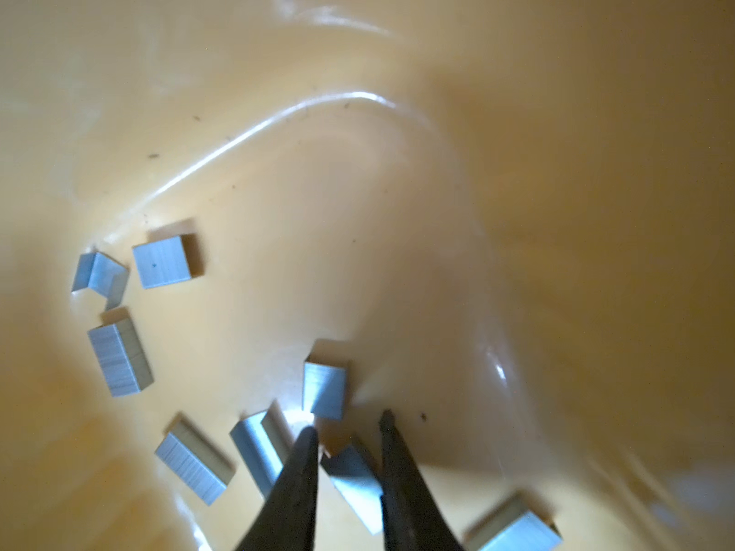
Ranked by vertical place in the image, with rank 1 nearest the top edge, which of the strip at (351, 476) or the staples at (121, 357) has the higher-numbered rank?
The strip.
With y measured upward from the image's bottom edge, is the y of the strip at (351, 476) greater than the y of the staples at (121, 357)?
No.
If someone pokes the right side of the strip at (351, 476) from the camera's perspective, does it slide farther or closer with respect to the staples at (121, 357)?
Closer.
To reach the strip at (351, 476) starting at the staples at (121, 357), which would be the wrong way to move in the image, right or left?
Left.
